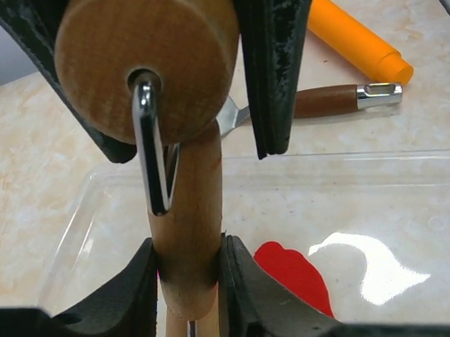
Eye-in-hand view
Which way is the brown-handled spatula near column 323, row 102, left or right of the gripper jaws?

right

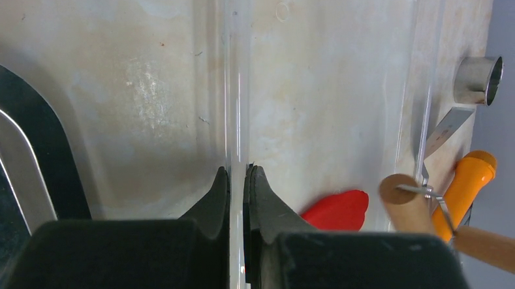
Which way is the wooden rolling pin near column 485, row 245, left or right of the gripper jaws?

right

